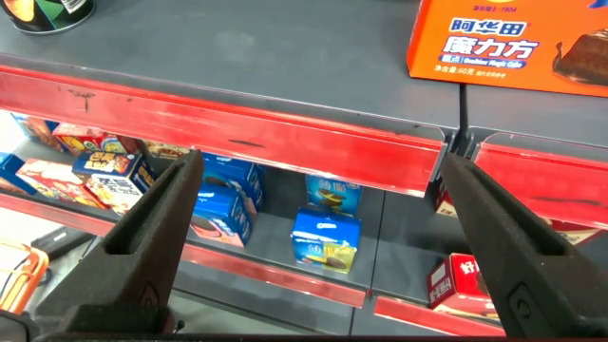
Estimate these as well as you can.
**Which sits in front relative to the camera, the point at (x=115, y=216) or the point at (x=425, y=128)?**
The nearer to the camera, of the point at (x=115, y=216) and the point at (x=425, y=128), is the point at (x=425, y=128).

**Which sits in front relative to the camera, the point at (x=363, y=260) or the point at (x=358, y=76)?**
The nearer to the camera, of the point at (x=363, y=260) and the point at (x=358, y=76), is the point at (x=358, y=76).

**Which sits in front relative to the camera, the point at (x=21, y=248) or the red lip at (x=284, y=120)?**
The nearer to the camera, of the point at (x=21, y=248) and the red lip at (x=284, y=120), is the red lip at (x=284, y=120).

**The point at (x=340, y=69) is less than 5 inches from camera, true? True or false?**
false

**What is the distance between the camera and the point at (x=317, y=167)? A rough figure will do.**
Relative to the camera, the point at (x=317, y=167) sits at a depth of 9 inches.

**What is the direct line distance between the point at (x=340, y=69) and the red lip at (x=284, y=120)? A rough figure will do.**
distance from the point at (x=340, y=69) to the red lip at (x=284, y=120) is roughly 2 inches

